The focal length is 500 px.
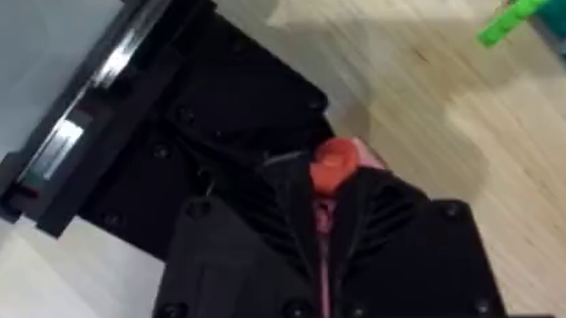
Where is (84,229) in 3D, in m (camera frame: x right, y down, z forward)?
(-0.112, 0.040, 0.300)

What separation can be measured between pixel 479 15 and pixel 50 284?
28.5 cm

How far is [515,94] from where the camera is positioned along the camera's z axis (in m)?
0.261

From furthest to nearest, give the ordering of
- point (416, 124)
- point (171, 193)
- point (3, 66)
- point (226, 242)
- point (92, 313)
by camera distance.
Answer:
1. point (92, 313)
2. point (416, 124)
3. point (171, 193)
4. point (226, 242)
5. point (3, 66)

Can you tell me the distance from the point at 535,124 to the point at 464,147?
1.56 inches

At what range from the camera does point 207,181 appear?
191mm

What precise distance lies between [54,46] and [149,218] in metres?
0.070

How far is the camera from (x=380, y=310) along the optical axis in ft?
0.430

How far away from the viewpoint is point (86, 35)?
145 millimetres

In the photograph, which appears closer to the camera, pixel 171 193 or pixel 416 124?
pixel 171 193

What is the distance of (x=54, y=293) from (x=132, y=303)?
0.046 meters

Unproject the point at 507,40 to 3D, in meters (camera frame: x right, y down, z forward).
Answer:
(0.119, -0.063, 0.257)

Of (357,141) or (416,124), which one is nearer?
(357,141)

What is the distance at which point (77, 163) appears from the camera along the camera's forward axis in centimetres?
15.9

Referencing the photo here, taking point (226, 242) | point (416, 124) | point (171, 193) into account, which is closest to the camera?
point (226, 242)

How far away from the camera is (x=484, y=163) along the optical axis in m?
0.269

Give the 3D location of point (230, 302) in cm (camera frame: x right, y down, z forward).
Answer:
(-1.3, 3.7, 13.5)

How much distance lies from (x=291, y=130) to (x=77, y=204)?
0.247 feet

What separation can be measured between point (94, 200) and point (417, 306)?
0.112 m

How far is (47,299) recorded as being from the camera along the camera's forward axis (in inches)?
12.19

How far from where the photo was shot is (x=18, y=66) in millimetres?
134

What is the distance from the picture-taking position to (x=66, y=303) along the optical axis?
30.9 cm

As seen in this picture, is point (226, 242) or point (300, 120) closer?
point (226, 242)
